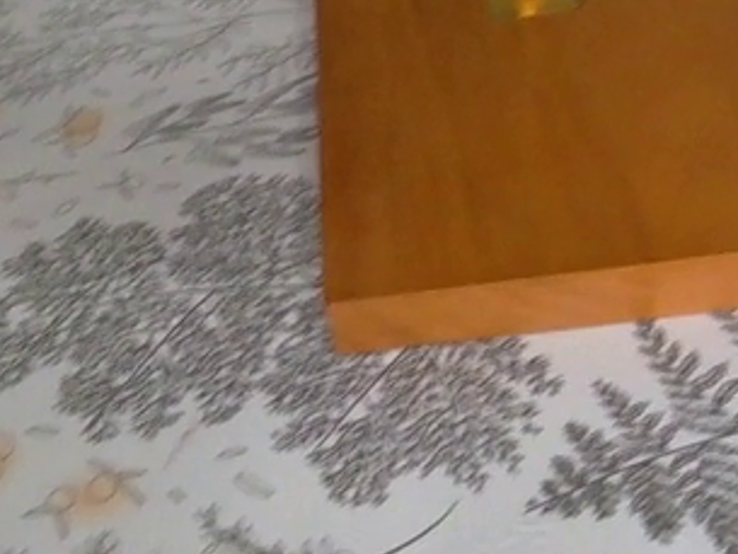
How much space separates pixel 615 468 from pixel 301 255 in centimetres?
9.3

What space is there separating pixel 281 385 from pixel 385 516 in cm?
4.1

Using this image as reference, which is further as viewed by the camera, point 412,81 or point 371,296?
point 412,81

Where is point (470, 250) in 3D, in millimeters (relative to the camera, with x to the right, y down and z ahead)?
(22, -6, 206)

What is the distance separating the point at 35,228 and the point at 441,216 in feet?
0.38

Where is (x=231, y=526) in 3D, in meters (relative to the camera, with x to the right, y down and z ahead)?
(-0.028, 0.051, 0.188)

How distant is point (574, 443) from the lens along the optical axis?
0.19m

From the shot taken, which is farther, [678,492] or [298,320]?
[298,320]

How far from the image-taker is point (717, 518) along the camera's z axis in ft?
0.58

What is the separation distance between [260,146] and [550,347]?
0.10m

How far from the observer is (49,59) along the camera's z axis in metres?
0.31

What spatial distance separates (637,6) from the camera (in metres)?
0.26

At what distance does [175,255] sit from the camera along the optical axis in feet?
0.79

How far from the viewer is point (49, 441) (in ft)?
0.68

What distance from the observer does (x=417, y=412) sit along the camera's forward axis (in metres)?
0.20

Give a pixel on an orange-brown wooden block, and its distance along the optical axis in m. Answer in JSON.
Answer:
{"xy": [569, 76], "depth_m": 0.241}

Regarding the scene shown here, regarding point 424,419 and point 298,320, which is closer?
point 424,419

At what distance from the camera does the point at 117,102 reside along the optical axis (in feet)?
0.95
